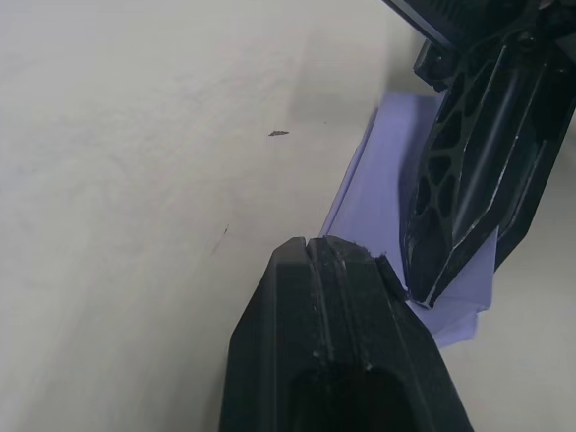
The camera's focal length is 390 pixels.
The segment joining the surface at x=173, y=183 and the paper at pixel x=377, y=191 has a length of 6.9 centimetres.
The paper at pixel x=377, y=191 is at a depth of 11.8 centimetres.
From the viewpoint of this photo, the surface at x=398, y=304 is 6.9 centimetres away.
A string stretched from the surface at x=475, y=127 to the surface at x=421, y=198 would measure 2.2 centimetres.
